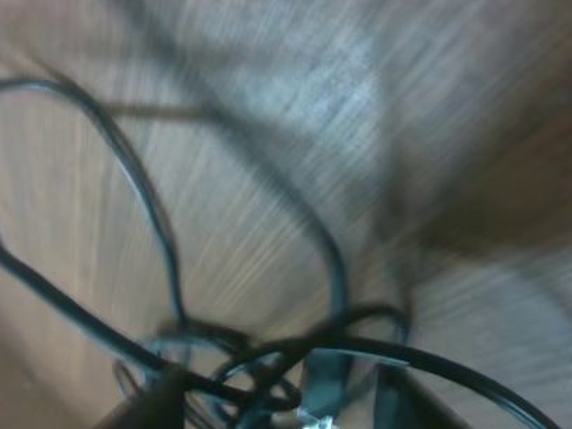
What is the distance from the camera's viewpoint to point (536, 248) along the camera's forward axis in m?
0.08

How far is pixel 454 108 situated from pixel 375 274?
4.7 centimetres

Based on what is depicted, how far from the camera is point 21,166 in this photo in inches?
8.08

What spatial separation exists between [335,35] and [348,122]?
0.02 meters

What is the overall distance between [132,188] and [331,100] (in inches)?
3.63

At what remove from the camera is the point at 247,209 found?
12.3cm

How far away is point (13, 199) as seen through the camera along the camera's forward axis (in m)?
0.24

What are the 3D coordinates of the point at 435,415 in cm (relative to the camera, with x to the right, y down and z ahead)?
(2.3, 3.1, 6.9)

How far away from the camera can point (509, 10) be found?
61mm

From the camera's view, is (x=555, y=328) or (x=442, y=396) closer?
(x=555, y=328)

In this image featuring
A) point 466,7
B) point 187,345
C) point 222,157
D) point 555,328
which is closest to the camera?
point 466,7

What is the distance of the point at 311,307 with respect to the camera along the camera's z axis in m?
0.13

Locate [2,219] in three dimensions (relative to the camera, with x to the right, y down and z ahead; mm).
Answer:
(-176, 3, 280)

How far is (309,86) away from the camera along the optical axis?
88 millimetres

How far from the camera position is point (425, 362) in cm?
10.7

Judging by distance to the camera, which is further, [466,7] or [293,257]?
[293,257]

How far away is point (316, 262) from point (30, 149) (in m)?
0.14

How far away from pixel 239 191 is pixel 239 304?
0.05 meters

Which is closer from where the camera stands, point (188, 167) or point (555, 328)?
point (555, 328)

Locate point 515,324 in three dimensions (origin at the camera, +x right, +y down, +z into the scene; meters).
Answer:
(0.047, 0.023, 0.092)

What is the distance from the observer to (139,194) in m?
0.15

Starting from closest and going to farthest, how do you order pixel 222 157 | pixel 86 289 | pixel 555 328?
pixel 555 328 → pixel 222 157 → pixel 86 289
